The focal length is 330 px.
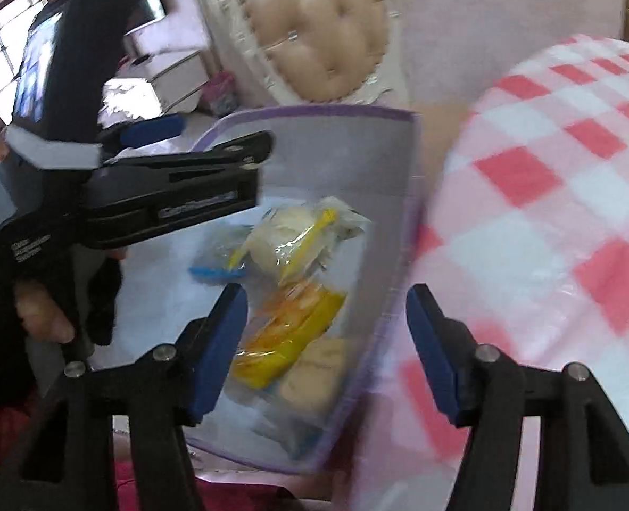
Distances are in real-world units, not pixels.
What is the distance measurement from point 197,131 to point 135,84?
0.717 metres

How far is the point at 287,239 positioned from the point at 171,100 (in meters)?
2.160

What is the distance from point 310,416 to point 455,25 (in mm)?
1176

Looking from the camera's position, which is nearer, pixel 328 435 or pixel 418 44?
pixel 328 435

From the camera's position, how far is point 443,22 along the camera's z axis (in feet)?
2.796

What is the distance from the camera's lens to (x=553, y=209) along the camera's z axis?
0.170 m

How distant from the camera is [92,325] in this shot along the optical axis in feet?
0.489

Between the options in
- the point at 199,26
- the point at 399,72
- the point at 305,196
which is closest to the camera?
the point at 305,196

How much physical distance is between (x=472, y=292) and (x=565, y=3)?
3.358ft

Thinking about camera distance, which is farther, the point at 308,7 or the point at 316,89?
the point at 316,89

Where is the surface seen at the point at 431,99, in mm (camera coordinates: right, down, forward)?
(474, -620, 1153)

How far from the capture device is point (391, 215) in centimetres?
35.5

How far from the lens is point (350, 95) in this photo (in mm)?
681

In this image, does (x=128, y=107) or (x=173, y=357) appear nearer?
(x=173, y=357)

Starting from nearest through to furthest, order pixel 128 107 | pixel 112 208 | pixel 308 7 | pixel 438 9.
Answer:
1. pixel 112 208
2. pixel 308 7
3. pixel 438 9
4. pixel 128 107

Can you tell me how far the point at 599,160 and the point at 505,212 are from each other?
0.118 meters

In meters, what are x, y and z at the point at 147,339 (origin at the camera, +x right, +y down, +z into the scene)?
(-0.189, 0.101, 0.330)

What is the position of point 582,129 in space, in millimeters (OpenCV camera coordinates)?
(244, -103, 205)

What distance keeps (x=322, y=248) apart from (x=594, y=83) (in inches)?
15.32

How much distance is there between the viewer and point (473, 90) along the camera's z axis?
3.239ft

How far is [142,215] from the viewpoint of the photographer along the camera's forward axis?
11.4cm

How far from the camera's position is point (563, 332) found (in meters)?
0.127

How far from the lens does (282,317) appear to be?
10.58 inches
